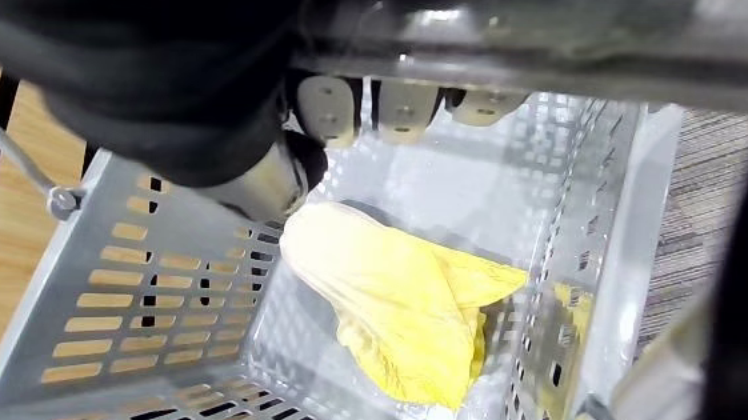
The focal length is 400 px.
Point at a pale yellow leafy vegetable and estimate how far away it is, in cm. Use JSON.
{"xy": [392, 302], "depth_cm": 28.9}
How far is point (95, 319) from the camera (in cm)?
25.1
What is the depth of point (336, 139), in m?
0.102
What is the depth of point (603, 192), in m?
0.147
